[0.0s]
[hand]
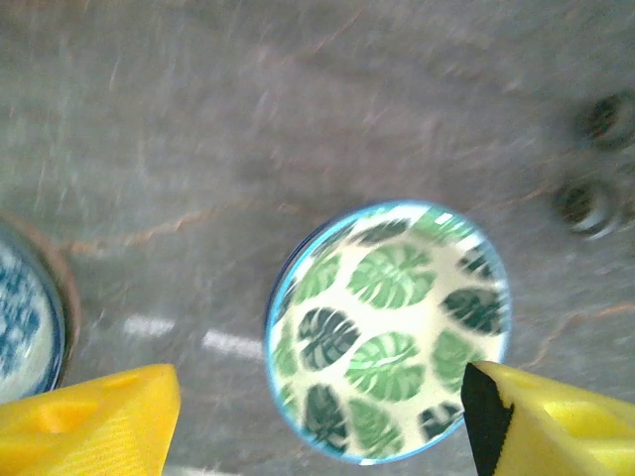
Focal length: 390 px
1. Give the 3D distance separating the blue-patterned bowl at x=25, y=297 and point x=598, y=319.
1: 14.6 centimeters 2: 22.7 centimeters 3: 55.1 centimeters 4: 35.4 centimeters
4
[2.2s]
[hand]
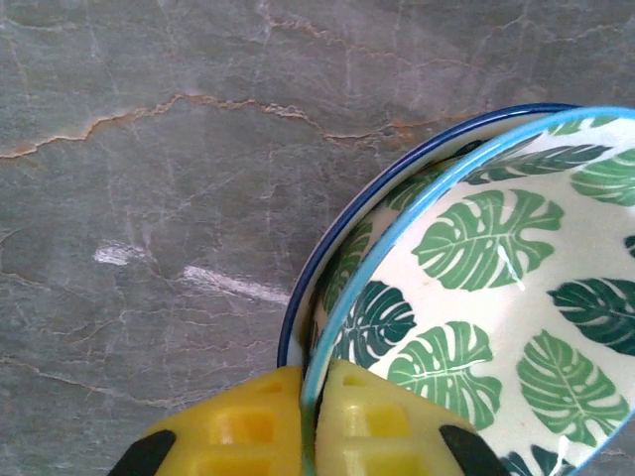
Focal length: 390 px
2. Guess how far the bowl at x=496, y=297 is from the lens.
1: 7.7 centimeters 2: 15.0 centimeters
2
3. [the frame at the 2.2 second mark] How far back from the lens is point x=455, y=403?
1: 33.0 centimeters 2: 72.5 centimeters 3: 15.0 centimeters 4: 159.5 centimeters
3
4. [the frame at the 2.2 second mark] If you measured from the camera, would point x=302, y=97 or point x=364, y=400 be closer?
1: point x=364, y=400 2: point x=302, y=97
1
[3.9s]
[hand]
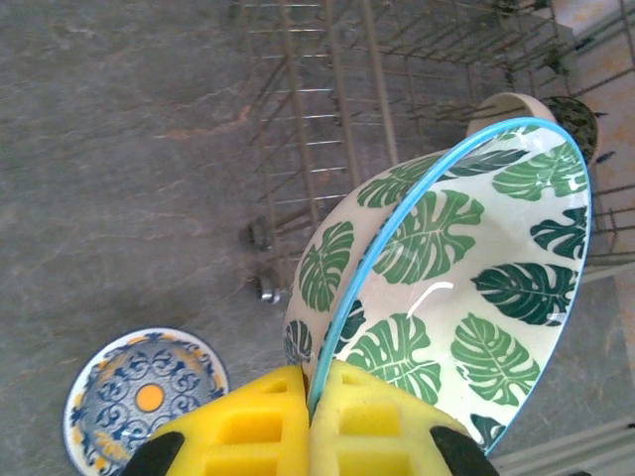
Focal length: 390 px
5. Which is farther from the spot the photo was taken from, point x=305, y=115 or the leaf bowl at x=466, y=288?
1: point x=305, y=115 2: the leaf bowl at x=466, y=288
1
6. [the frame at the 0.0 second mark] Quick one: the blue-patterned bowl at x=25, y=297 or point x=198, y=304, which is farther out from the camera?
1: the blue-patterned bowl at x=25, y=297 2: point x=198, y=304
2
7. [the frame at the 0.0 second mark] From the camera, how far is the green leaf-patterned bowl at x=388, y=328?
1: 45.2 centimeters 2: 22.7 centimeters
2
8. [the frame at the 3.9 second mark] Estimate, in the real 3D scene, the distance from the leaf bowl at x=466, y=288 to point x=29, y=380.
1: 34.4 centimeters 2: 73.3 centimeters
1
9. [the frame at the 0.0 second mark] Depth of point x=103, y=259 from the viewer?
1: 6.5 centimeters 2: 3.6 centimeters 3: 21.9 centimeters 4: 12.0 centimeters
3
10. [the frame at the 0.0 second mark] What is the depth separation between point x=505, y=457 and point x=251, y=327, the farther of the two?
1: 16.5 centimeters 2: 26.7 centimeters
1
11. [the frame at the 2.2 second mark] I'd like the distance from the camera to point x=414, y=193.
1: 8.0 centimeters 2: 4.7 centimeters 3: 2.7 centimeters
1
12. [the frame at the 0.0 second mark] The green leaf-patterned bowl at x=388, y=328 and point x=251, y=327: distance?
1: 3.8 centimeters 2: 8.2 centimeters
2
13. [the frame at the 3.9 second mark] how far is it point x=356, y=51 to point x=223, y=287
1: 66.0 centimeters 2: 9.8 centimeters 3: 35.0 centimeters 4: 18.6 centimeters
3
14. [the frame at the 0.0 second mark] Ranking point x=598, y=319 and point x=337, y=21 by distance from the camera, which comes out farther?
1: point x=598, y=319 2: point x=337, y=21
1
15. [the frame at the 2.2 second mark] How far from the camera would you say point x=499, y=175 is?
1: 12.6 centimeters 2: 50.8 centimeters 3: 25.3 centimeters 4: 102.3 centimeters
1
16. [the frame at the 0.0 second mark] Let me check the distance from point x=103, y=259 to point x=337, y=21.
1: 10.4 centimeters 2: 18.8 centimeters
2
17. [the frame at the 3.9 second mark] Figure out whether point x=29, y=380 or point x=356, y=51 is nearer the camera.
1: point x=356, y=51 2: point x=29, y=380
2
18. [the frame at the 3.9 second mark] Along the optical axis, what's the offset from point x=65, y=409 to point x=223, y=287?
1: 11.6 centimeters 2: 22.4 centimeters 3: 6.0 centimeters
1
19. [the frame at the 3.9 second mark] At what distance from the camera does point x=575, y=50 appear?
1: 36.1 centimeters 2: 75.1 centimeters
2
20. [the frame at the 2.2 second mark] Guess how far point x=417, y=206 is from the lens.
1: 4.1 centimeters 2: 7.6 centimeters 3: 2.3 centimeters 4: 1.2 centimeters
2
